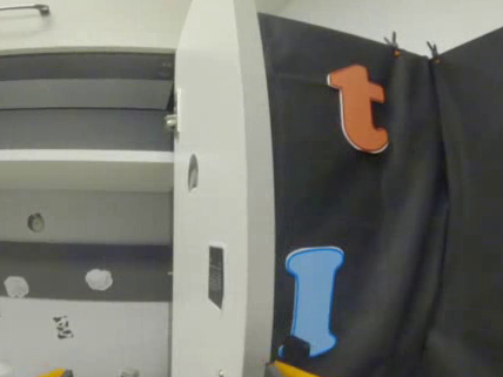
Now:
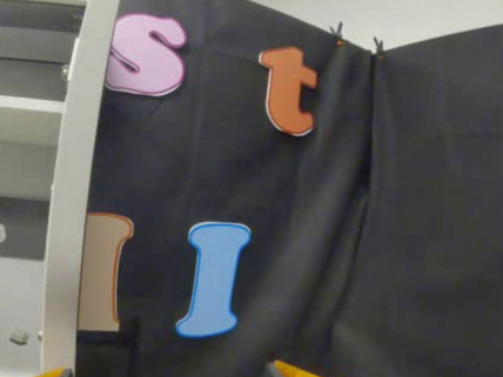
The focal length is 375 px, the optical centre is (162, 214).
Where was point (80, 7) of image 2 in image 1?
[168, 55]
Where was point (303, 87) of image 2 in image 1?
[373, 103]
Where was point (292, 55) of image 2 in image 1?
[356, 73]
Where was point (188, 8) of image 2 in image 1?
hidden
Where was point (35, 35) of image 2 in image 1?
[124, 85]
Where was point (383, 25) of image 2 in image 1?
[433, 28]
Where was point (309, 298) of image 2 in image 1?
[404, 311]
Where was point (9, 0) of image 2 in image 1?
[96, 55]
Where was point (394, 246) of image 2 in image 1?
[478, 250]
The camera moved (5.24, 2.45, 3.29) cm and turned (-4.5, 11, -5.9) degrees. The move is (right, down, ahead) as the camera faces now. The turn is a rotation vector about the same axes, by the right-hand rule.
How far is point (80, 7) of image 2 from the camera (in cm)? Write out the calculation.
In image 1: (168, 55)
Lens distortion: too large to triangulate
Depth by eye ≈ 41.2 cm
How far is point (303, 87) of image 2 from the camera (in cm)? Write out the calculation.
In image 1: (373, 103)
Lens distortion: too large to triangulate
Depth by eye ≈ 84.1 cm
